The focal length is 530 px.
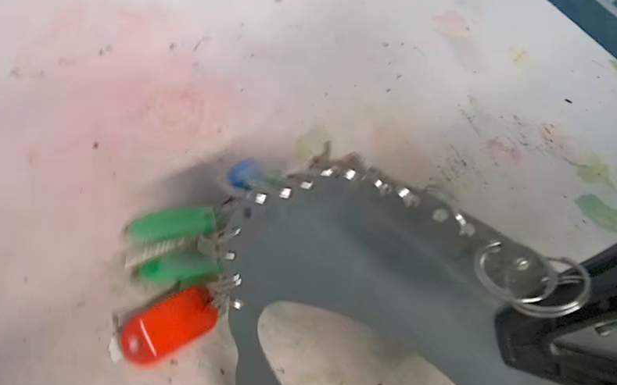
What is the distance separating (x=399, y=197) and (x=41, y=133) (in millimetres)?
194

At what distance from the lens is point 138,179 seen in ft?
0.896

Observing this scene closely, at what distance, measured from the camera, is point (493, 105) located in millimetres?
441

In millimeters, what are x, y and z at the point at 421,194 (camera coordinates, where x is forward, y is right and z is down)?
(178, 35, 1)

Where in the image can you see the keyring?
[385, 250]

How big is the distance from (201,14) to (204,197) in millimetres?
144

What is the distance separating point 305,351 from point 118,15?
23.1 centimetres

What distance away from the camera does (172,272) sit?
0.253 m

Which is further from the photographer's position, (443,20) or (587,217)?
(443,20)

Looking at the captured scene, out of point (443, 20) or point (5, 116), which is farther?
point (443, 20)

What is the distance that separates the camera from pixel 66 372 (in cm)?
20.9

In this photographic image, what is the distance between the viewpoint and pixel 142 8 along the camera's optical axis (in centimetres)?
34.4

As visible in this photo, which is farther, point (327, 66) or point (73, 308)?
point (327, 66)

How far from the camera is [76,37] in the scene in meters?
0.308

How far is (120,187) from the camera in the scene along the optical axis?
0.266 m

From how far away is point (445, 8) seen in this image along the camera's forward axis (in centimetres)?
49.4

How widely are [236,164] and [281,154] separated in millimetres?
32

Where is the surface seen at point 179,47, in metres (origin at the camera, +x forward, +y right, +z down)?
(0.338, -0.087, -0.089)
